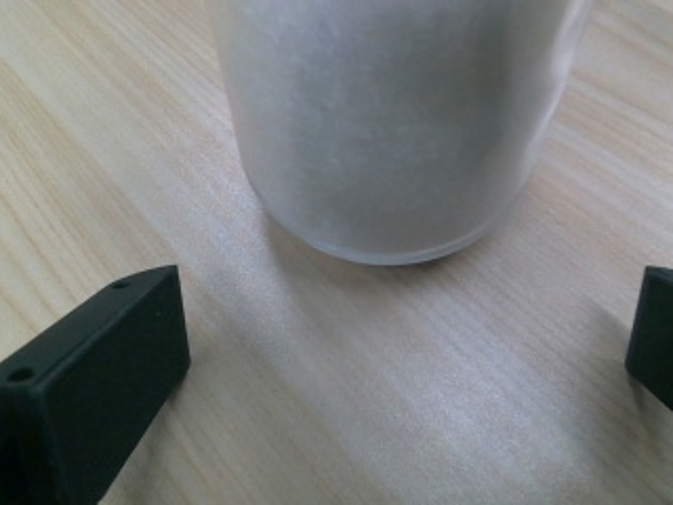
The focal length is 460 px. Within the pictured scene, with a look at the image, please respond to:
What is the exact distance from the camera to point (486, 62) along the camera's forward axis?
8.2cm

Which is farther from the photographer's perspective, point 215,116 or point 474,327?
point 215,116

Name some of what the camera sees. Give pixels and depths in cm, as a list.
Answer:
- white bottle (394, 116): 9.1 cm

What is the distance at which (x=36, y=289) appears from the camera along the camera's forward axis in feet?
0.475

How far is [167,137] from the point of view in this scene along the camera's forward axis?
171 mm

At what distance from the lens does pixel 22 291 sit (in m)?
0.145

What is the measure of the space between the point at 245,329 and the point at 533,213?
3.97 inches

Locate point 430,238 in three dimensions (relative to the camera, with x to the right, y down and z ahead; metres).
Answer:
(0.027, -0.004, 0.128)

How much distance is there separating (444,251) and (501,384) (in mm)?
41

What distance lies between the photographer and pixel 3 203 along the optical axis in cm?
15.9

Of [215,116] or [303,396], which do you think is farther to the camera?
[215,116]

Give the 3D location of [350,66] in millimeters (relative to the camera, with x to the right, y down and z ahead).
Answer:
(3, -34, 82)

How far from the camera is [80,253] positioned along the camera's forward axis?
150 millimetres

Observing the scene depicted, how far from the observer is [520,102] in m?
0.096

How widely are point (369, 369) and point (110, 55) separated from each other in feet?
0.538

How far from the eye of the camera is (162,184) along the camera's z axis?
0.529 ft

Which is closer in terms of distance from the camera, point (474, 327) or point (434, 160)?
point (434, 160)

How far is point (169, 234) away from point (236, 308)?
1.40 inches
